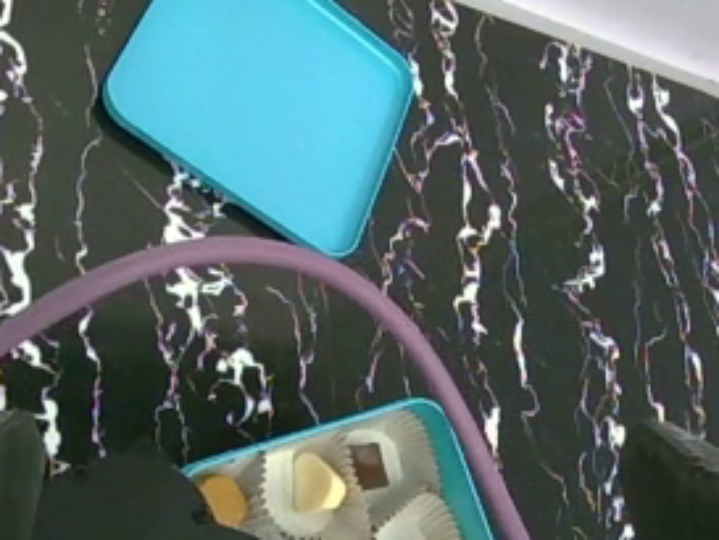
Question: quick check: point (185,428) or point (622,317) closer to cam? Tell me briefly.
Answer: The closer one is point (185,428).

Question: Estimate the distance from the camera to point (441,256). Give it in cm. Tell me briefly.
Answer: Maybe 71.4 cm.

Question: I need to know which is nearer the camera, point (272,46) or point (470,32). Tell me briefly.
Answer: Point (272,46), it seems.

Question: Depth to point (580,293), please. Give it in cm. Tell me briefly.
Answer: 78.7 cm.

